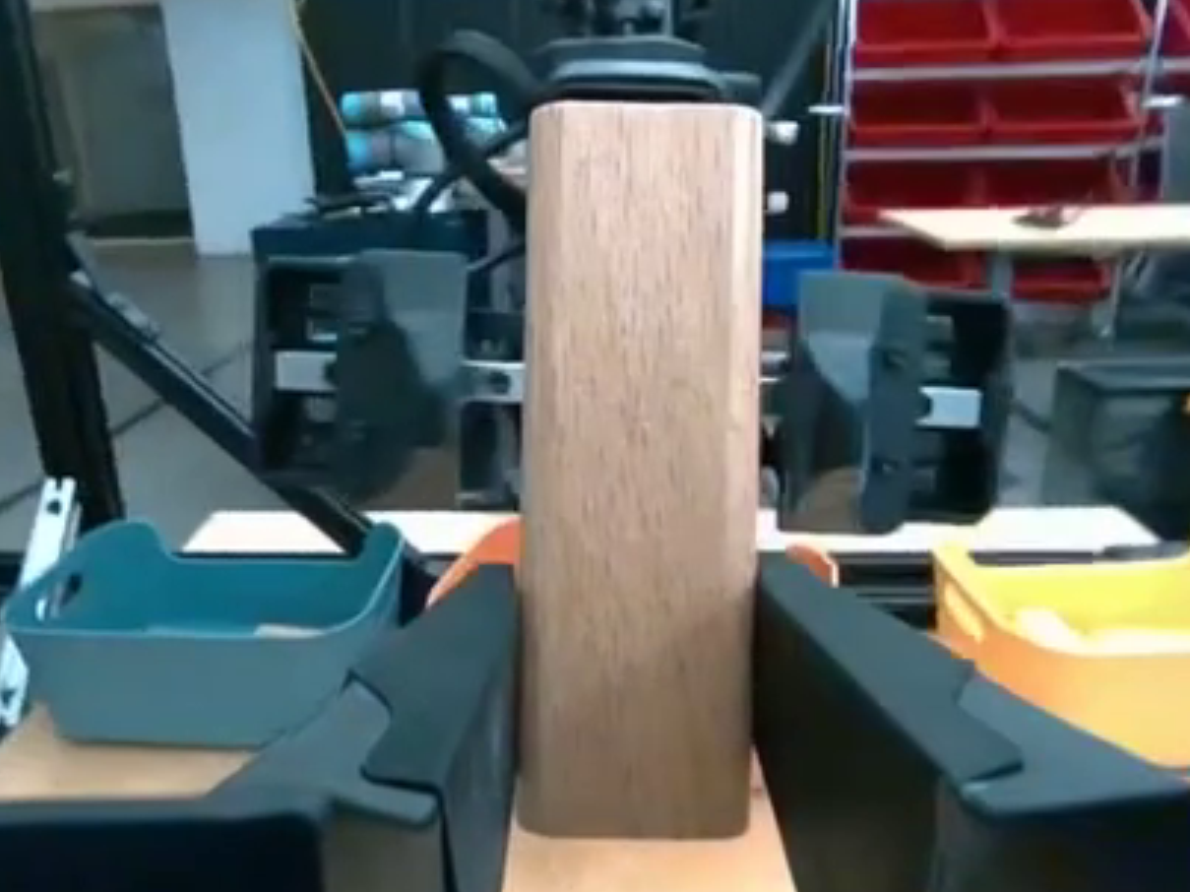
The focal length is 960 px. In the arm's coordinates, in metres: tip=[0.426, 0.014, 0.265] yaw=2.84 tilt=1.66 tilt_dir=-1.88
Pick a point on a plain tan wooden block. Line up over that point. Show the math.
Plain tan wooden block: at (648, 169)
Where the gripper would land: (623, 601)
Gap right in the picture ≈ 0.003 m
Gap up in the picture ≈ -0.001 m
Picture right, in the arm's axes = (cos(yaw), sin(yaw)) = (cos(2.84), sin(2.84)) = (-0.955, 0.297)
Picture up, in the arm's axes = (-sin(yaw), cos(yaw)) = (-0.297, -0.955)
Move = gap right × picture right + gap up × picture up = 0.003 × (-0.955, 0.297) + (-0.001) × (-0.297, -0.955) = (-0.003, 0.002) m
Target = tip + move = (0.426, 0.014) + (-0.003, 0.002) = (0.423, 0.016) m
Length of the move = √((-0.003)² + 0.002²) = 0.004 m
Lined up before the move (within 0.02 m)? 0.004 < 0.02, so yes
